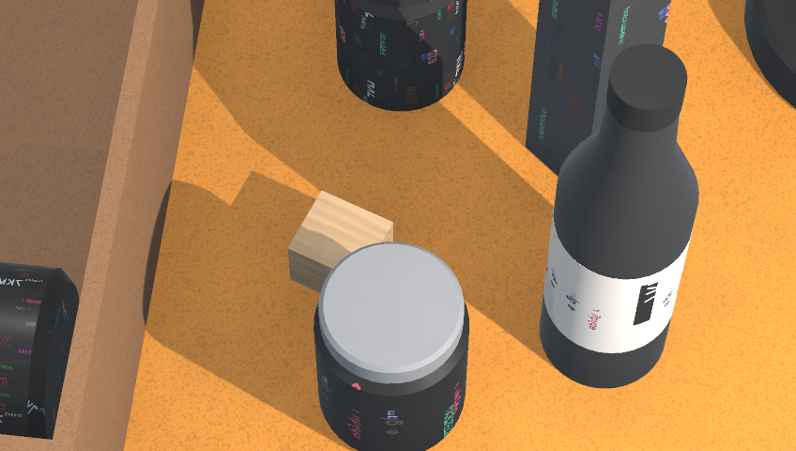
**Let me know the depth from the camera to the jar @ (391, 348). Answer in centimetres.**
100.2 cm

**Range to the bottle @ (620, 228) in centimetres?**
96.8 cm

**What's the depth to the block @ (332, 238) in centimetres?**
109.9 cm

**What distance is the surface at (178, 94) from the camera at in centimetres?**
114.4 cm

